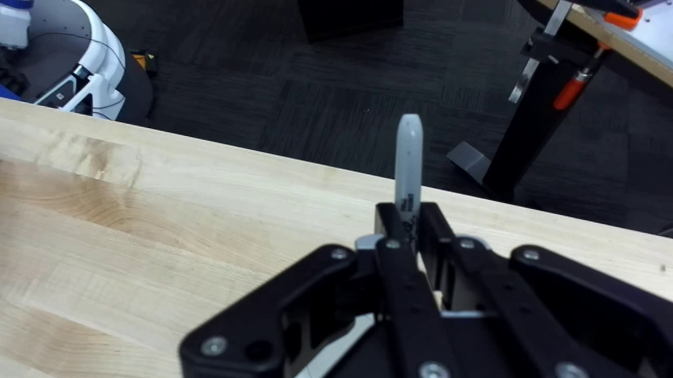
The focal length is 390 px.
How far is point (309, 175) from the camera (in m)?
0.36
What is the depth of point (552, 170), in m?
1.23
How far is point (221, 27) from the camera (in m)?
1.64
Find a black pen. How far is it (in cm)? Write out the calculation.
Position in the image: (409, 168)
Opposite edges: (395, 182), (421, 182)
Size in pixels = 421 - 395 = 26 px
True size: about 1.0 cm
Depth = focal length * true size / size in pixels = 390 * 1.0 / 26 = 15.0 cm
